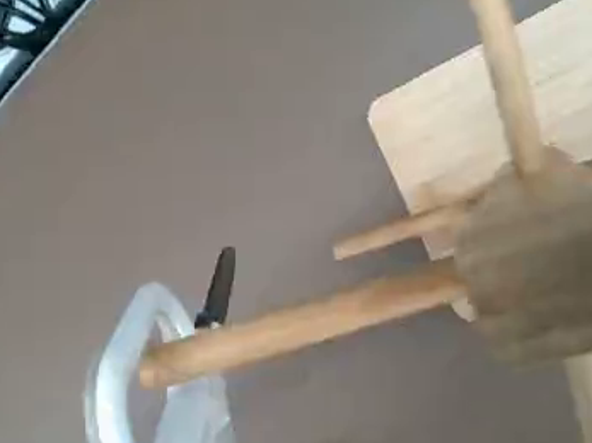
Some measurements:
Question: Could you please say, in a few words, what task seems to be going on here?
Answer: Hanging a mug on a wooden rack

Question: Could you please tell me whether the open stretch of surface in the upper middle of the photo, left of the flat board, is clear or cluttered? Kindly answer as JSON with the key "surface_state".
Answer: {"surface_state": "clear"}

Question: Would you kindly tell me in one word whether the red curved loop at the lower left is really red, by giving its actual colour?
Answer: White

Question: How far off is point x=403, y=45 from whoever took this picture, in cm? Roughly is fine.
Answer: 44

